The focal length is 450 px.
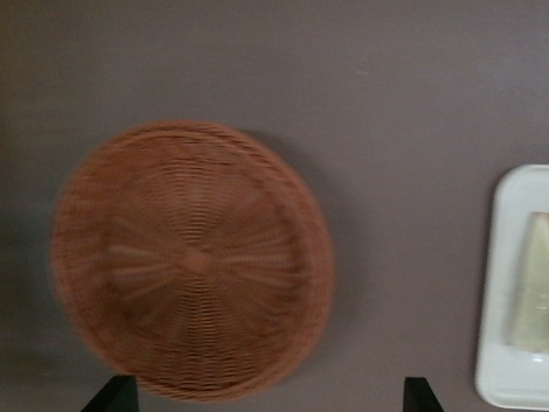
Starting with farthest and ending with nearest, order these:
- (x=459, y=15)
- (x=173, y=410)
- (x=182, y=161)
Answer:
1. (x=173, y=410)
2. (x=182, y=161)
3. (x=459, y=15)

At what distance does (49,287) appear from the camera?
54.8 centimetres

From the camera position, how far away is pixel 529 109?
42.5cm

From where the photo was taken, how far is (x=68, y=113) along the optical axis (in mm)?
511

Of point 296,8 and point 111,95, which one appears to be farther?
point 111,95

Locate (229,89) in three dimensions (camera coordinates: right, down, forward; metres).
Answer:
(-0.045, -0.118, 0.475)

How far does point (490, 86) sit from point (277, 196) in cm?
23.1

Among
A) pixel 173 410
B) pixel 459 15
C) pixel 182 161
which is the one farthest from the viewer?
pixel 173 410

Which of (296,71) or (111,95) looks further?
(111,95)

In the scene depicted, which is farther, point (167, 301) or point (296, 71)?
point (167, 301)

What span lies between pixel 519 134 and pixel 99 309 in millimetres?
475

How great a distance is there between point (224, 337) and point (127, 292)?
0.12 metres

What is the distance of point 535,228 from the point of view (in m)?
0.43

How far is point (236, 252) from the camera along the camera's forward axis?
0.48 meters

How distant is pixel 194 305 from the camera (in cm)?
50.2

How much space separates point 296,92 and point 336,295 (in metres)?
0.22

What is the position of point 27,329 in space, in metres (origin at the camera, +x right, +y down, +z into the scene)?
(-0.300, 0.152, 0.563)

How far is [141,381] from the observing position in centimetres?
48.5

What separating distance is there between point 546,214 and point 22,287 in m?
0.59

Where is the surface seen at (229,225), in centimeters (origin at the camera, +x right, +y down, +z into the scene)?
(-4.6, 2.1, 48.0)

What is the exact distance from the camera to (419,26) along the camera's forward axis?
0.43 meters

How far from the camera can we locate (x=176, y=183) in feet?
1.59

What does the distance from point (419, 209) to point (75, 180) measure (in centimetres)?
34.7
